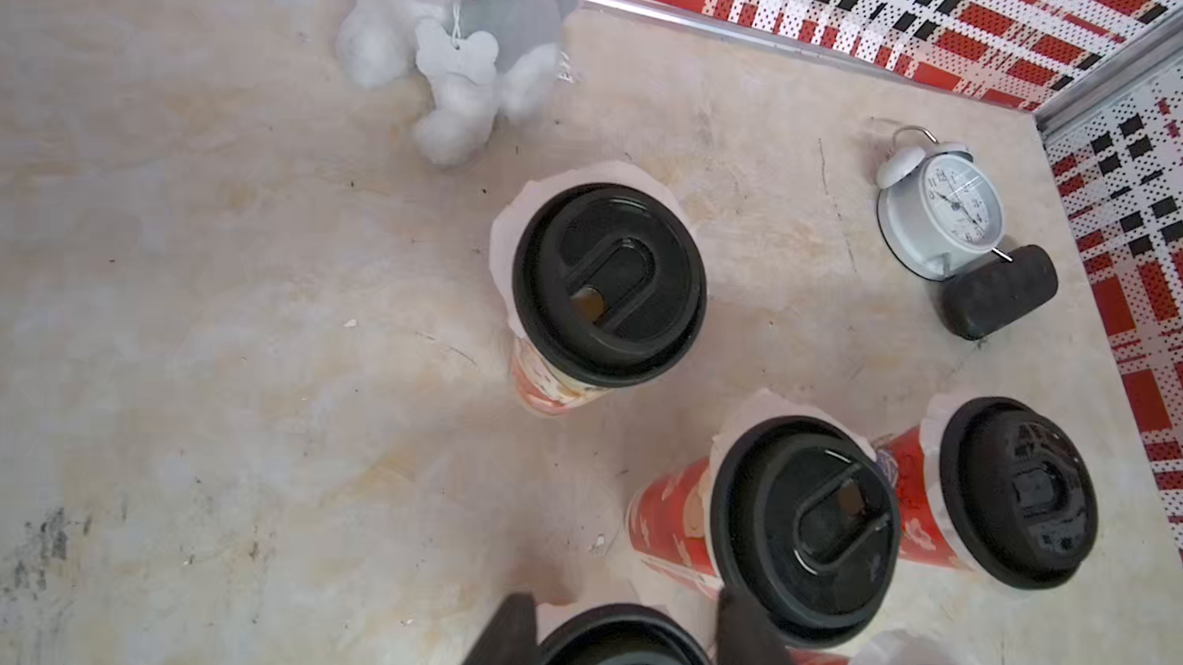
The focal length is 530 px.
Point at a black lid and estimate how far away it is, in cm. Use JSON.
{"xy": [608, 272], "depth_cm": 22.6}
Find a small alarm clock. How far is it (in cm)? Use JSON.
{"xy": [937, 200], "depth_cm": 52.4}
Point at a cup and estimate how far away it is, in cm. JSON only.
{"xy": [989, 477], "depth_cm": 25.6}
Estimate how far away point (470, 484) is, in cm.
35.5
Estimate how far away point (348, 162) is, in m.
0.398
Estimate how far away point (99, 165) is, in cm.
34.5
